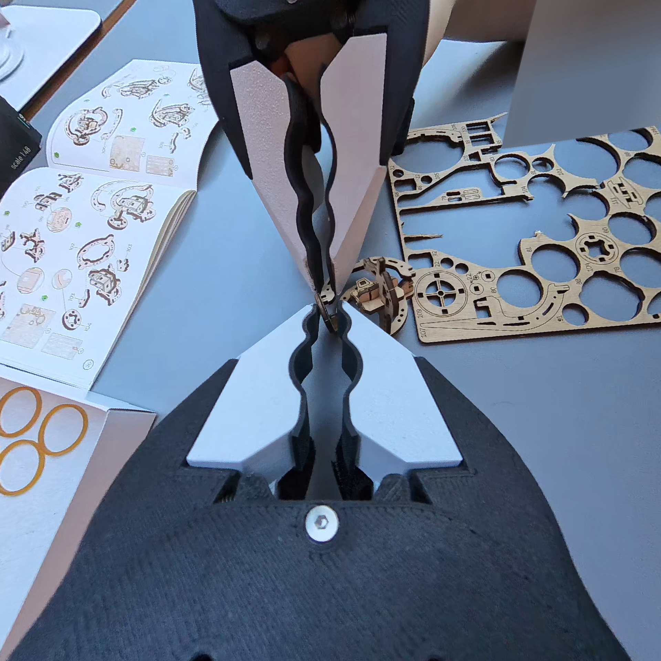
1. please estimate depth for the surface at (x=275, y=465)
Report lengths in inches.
2.8 inches.
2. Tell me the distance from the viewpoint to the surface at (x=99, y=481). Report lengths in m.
0.126 meters.
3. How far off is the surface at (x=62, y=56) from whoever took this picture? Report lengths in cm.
28.4 centimeters.
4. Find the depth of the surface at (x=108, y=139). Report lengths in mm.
220 millimeters.
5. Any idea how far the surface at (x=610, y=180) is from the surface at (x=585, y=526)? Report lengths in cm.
20.4 centimeters.
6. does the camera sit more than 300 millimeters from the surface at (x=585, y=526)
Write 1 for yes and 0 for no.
0
